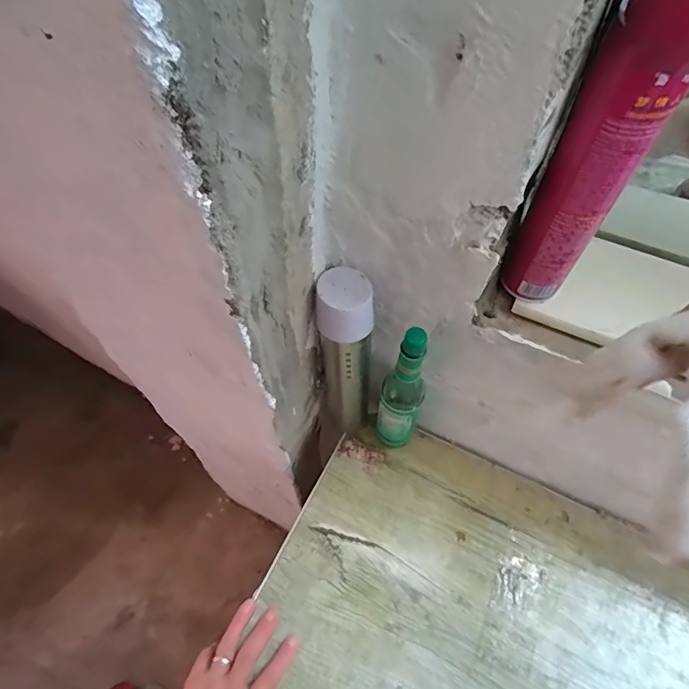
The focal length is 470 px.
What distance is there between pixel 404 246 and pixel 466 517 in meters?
0.36

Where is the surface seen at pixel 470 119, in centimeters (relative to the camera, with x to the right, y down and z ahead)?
(7.2, -12.9, 26.9)

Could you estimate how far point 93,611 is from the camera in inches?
43.59

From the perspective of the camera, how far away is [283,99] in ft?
0.81

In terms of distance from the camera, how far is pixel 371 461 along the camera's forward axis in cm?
60.8

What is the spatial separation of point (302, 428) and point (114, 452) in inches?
40.74

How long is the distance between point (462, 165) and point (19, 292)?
1728mm

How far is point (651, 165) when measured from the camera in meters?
0.98

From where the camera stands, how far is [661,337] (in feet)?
1.01

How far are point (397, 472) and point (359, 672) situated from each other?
8.53 inches

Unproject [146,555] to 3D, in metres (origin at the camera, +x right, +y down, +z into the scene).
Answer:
(-0.505, 0.538, 1.195)

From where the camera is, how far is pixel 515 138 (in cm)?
26.7

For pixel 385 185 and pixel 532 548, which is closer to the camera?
pixel 385 185

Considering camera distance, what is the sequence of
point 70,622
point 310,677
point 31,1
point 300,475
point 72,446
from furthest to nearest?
point 72,446 → point 70,622 → point 300,475 → point 310,677 → point 31,1

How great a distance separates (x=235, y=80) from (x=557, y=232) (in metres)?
0.25

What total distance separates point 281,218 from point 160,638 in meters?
1.15

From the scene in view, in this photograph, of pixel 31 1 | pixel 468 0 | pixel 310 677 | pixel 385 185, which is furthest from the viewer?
pixel 310 677

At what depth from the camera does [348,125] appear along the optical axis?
0.32 metres

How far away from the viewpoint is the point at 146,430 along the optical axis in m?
1.43

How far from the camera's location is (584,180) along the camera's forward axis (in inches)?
11.75

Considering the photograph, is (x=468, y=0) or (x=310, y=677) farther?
(x=310, y=677)

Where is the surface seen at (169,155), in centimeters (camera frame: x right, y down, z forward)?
(-7.8, -8.4, 20.7)

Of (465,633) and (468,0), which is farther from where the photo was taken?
(465,633)
